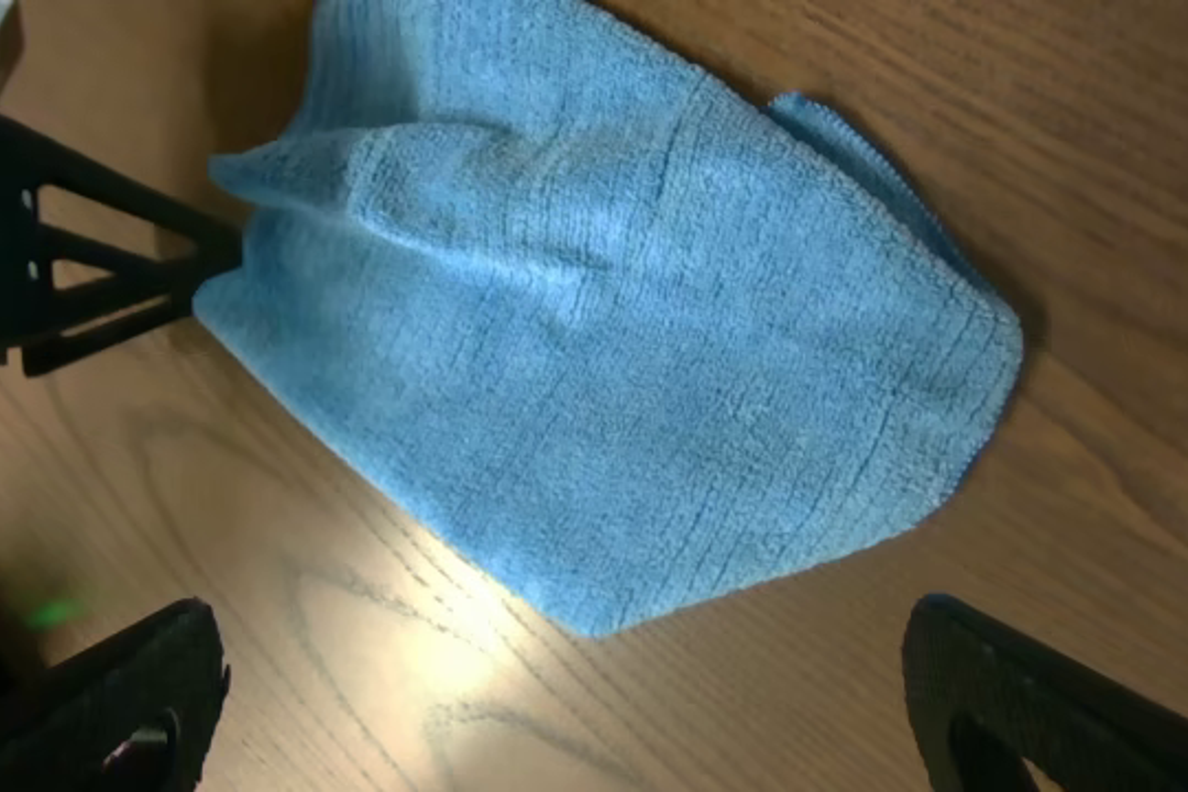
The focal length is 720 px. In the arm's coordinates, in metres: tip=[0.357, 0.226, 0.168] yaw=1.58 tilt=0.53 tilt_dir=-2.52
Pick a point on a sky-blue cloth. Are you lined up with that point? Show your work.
Sky-blue cloth: pixel (606, 300)
Going straight down, the gripper lands at: (706, 493)
Offset right in the picture ~ -0.039 m
Offset up in the picture ~ 0.070 m
Picture right, in the arm's axes = (cos(yaw), sin(yaw)) = (cos(1.58), sin(1.58)) = (-0.009, 1.000)
Picture up, in the arm's axes = (-sin(yaw), cos(yaw)) = (-1.000, -0.009)
Move = offset right * picture right + offset up * picture up = -0.039 * (-0.009, 1.000) + 0.070 * (-1.000, -0.009) = (-0.070, -0.040) m
New position = tip + move = (0.357, 0.226) + (-0.070, -0.040) = (0.287, 0.186) m
Distance to move = sqrt((-0.070)**2 + (-0.040)**2) = 0.081 m
Lined up (within 0.02 m)? 0.081 >= 0.02, so no
